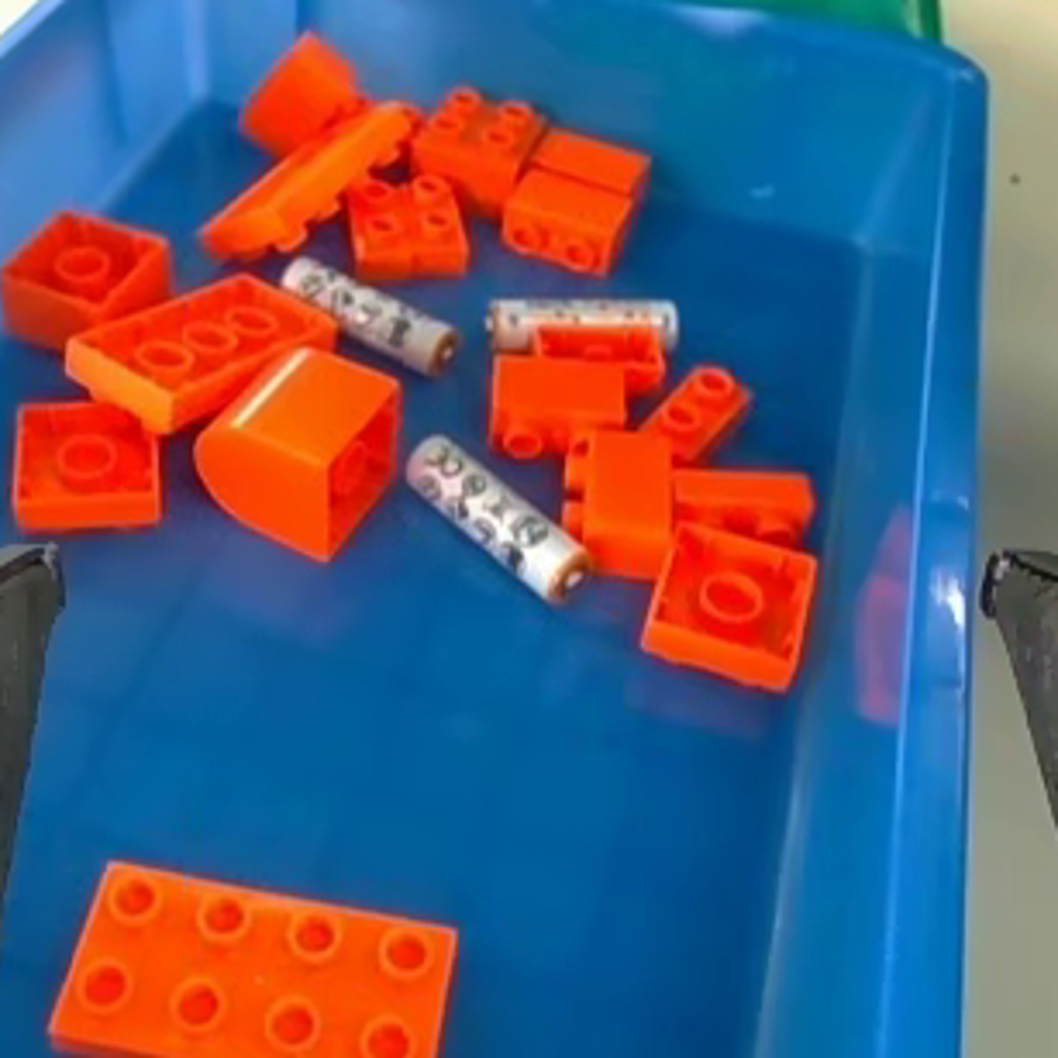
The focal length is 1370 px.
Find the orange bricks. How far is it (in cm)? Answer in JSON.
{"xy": [260, 963], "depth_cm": 21.5}
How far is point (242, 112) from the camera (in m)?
0.383
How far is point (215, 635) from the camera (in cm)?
27.0
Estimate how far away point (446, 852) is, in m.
0.240
